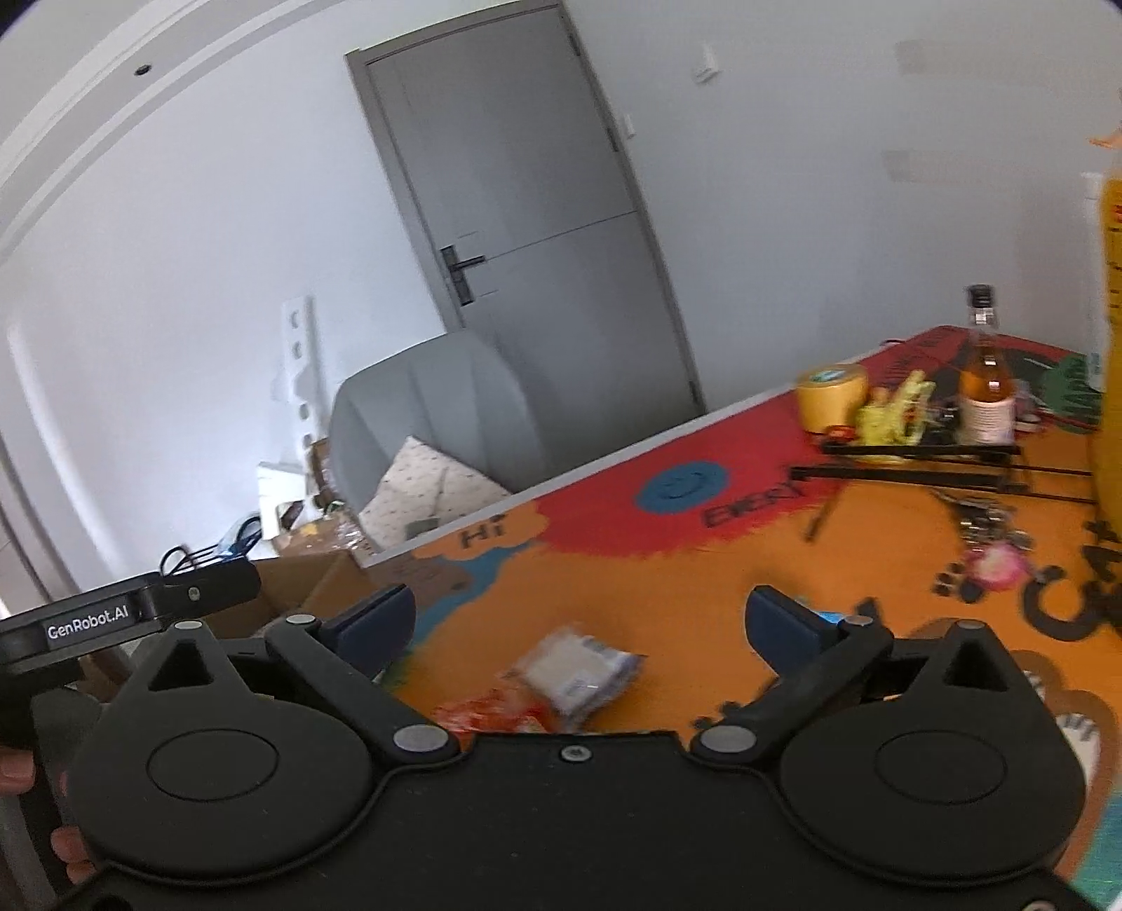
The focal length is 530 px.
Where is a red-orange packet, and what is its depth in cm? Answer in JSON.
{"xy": [491, 715], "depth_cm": 28.2}
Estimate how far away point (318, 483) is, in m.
1.721
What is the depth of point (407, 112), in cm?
155.7
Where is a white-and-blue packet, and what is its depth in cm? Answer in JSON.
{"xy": [579, 673], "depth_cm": 30.0}
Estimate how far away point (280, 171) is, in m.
1.522
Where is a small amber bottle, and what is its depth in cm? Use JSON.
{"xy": [986, 379], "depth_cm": 33.7}
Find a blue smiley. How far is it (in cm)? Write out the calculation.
Pixel: (681, 488)
Edge pixels: (637, 504), (727, 470)
Size in pixels = sqrt((727 - 637)^2 + (504 - 470)^2) = 96 px
Physical size ≈ 9.6 cm
Distance = focal length * physical size / size in pixels = 530 * 9.6 / 96 = 53.0 cm
